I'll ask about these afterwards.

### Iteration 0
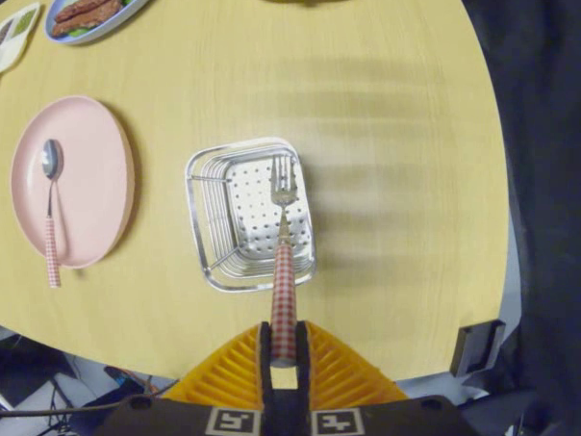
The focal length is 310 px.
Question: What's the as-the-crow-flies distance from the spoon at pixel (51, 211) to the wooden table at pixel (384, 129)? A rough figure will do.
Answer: 15 inches

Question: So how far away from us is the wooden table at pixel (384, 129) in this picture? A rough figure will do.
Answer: 11 inches


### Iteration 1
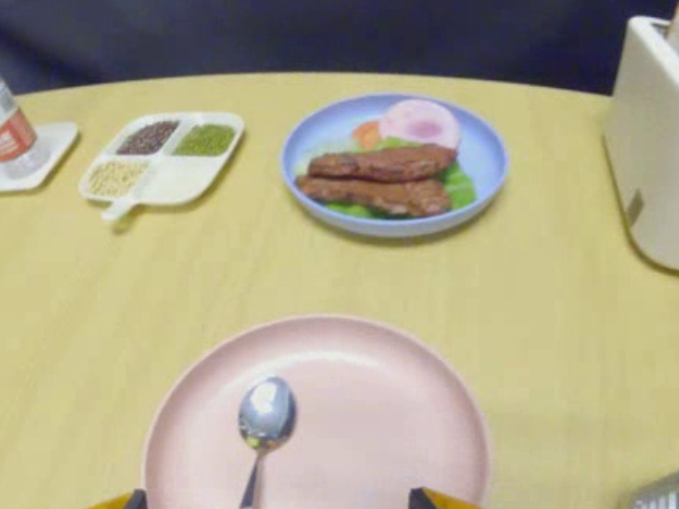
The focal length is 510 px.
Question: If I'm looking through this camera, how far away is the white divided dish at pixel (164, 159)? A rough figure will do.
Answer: 18 inches

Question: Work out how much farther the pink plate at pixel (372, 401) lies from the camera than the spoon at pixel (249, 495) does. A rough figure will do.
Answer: 2 inches

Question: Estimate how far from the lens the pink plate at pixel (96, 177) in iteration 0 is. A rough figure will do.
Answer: 11 inches

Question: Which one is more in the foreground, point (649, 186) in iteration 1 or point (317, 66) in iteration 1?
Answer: point (649, 186) in iteration 1

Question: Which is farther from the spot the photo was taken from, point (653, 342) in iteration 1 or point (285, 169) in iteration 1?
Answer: point (285, 169) in iteration 1

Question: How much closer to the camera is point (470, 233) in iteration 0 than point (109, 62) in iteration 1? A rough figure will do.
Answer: 17 inches

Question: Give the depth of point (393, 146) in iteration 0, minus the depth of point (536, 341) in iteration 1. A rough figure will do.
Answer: -2 inches

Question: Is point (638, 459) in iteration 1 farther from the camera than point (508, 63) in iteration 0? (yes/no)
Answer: no

